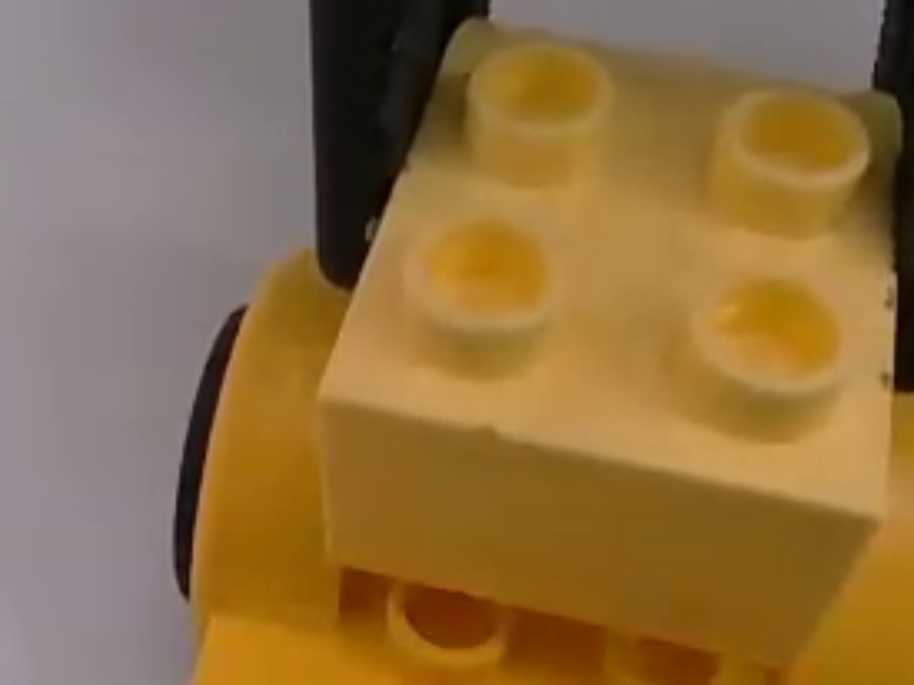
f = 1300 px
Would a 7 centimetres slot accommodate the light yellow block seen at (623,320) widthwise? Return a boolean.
True
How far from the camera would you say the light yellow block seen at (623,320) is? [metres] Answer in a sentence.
Relative to the camera, the light yellow block seen at (623,320) sits at a depth of 0.080 metres.
